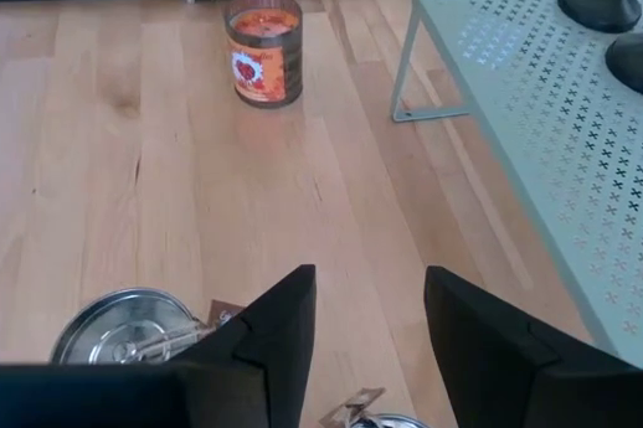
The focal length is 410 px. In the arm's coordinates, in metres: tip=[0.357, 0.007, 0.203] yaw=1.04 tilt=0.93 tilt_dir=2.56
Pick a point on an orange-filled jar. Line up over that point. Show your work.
Orange-filled jar: at (262, 16)
Spot straight below the gripper: (330, 402)
Offset right in the image: about -0.073 m
Offset up in the image: about 0.330 m
Image right, in the arm's axes = (cos(yaw), sin(yaw)) = (cos(1.04), sin(1.04)) = (0.506, 0.862)
Image up, in the arm's axes = (-sin(yaw), cos(yaw)) = (-0.862, 0.506)
Move = offset right * image right + offset up * image up = -0.073 * (0.506, 0.862) + 0.330 * (-0.862, 0.506) = (-0.321, 0.104) m
Goal = tip + move = (0.357, 0.007) + (-0.321, 0.104) = (0.036, 0.111) m
Distance to move = sqrt((-0.321)^2 + 0.104^2) = 0.337 m
Lined up before moving (within 0.02 m)? 0.337 >= 0.02, so no
